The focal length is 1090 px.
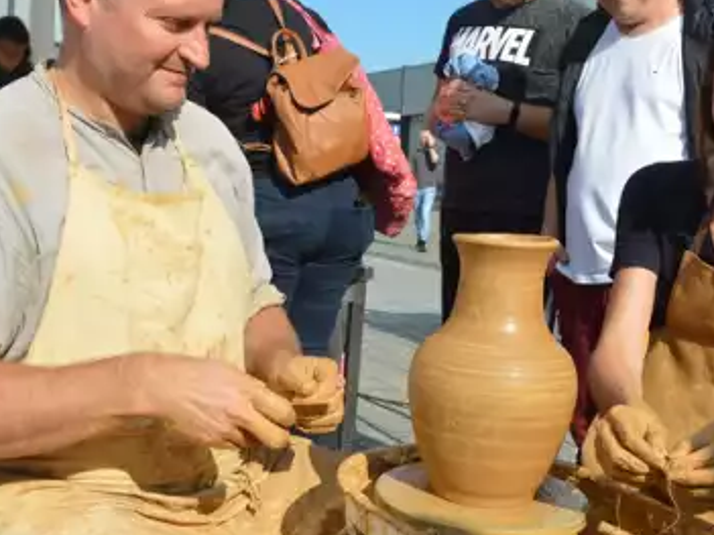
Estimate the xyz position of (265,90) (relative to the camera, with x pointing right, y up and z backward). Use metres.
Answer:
(-0.29, 0.56, -3.45)

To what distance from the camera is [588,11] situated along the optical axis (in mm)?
3768

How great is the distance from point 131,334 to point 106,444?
0.63 ft

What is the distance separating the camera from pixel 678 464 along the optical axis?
5.11ft

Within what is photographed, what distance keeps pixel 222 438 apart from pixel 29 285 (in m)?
0.46

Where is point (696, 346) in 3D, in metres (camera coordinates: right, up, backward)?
(0.68, -0.16, -2.16)

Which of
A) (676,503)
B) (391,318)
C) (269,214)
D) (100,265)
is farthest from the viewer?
(391,318)

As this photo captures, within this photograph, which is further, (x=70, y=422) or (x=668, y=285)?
(x=668, y=285)

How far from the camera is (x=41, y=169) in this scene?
6.05ft

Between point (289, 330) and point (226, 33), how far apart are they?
1470mm

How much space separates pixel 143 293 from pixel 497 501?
2.37ft

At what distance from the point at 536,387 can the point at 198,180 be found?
873mm

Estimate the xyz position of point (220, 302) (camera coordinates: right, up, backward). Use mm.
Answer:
(-257, -65, -2056)

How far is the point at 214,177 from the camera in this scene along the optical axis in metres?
2.21

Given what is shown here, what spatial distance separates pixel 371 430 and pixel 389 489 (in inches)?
141

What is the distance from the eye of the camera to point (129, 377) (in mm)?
1595

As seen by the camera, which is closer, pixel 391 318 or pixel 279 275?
pixel 279 275

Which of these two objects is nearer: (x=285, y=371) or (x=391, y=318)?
(x=285, y=371)

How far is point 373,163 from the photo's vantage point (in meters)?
3.65

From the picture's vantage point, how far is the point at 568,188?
3308 mm

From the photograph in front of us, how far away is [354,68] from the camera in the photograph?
3516 mm

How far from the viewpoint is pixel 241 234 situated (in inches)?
89.5

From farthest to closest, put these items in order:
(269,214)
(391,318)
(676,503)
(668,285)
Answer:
(391,318) → (269,214) → (668,285) → (676,503)
